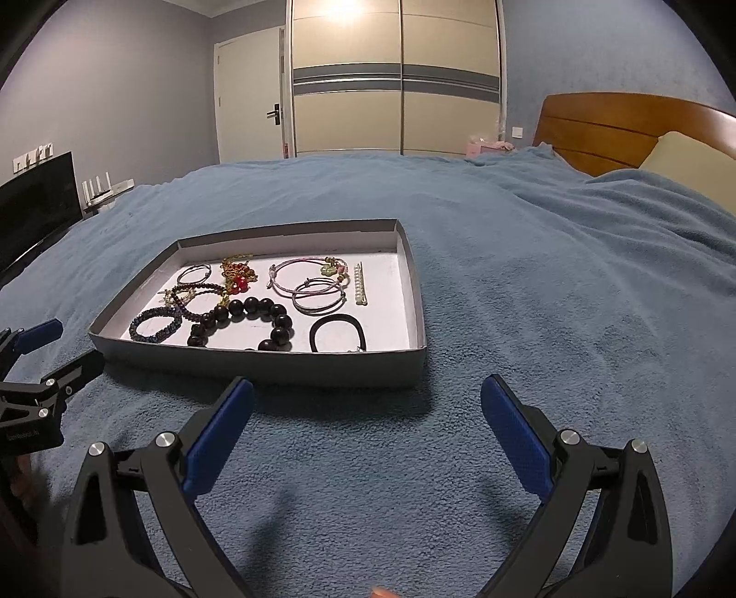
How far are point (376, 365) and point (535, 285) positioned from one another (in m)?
0.20

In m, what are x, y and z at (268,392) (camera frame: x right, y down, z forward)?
(-0.064, 0.061, 0.177)

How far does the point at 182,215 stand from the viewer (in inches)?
20.90

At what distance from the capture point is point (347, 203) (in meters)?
0.50

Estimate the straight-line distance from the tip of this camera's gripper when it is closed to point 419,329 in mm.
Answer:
60

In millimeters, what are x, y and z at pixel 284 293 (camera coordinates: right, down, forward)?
(-76, -9, 263)

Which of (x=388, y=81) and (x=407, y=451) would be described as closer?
(x=407, y=451)

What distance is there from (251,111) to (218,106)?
473 millimetres

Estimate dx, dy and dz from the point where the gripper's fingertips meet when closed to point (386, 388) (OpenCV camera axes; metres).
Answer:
(0.013, 0.020, 0.049)

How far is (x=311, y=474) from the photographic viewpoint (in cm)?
13.3

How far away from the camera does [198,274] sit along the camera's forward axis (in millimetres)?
302

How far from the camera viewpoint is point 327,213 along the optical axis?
0.44 meters

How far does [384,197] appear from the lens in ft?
1.74

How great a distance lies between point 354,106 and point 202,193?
1.77 meters

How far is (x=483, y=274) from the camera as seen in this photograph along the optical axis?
10.63 inches

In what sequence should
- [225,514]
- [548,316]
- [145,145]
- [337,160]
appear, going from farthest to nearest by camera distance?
[145,145], [337,160], [548,316], [225,514]

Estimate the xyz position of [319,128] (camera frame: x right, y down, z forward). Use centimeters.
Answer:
(-36.8, -144.7, 201.9)

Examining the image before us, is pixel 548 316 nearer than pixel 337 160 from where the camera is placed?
Yes

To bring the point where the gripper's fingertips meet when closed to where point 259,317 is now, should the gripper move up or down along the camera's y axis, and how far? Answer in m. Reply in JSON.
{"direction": "up", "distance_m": 0.024}

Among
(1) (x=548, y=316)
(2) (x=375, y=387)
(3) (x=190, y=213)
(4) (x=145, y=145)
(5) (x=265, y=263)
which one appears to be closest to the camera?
(2) (x=375, y=387)

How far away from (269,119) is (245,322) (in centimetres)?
306.9

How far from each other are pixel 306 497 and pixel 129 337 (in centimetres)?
23.5

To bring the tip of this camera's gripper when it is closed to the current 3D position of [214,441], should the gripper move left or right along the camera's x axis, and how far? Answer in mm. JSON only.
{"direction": "left", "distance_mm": 46}

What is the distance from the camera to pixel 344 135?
2053 mm

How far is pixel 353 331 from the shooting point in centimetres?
21.9

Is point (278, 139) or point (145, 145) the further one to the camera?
point (278, 139)

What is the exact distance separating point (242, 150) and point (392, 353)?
3.35 metres
